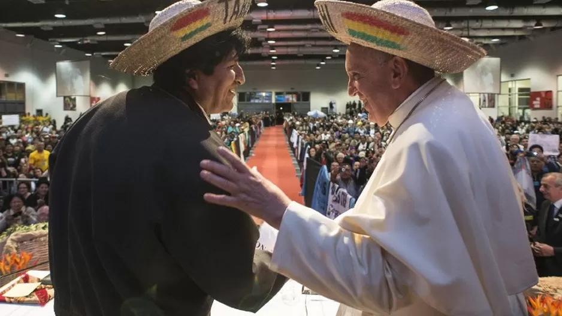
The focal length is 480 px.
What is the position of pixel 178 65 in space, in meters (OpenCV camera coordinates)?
(-0.29, -0.26, 1.34)

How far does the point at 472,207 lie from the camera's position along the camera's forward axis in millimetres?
1259

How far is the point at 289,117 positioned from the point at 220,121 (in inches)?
445

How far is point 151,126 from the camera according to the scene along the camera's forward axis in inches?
45.9

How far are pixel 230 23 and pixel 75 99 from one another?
72.6 feet

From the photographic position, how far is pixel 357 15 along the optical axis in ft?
4.63

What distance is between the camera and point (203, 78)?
4.45 feet

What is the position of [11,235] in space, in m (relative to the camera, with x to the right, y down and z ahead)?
(-1.78, 0.51, 3.16)

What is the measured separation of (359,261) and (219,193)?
15.7 inches

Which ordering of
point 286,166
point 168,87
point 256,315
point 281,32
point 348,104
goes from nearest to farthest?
1. point 168,87
2. point 256,315
3. point 286,166
4. point 281,32
5. point 348,104

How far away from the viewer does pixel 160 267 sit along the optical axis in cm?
117

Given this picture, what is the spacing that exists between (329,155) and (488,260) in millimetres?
9179

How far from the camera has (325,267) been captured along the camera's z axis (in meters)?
1.24

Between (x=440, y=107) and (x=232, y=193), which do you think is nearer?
(x=232, y=193)

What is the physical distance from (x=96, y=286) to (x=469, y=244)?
3.20ft

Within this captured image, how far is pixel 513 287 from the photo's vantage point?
1364 mm

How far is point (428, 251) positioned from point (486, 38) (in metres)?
27.7

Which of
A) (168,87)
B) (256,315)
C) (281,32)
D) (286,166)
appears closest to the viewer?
(168,87)

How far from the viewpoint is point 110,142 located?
1176 mm

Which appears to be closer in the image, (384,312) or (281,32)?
(384,312)

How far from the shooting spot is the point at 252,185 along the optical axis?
47.6 inches

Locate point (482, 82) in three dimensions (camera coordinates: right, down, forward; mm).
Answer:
(6245, -2329, 14805)
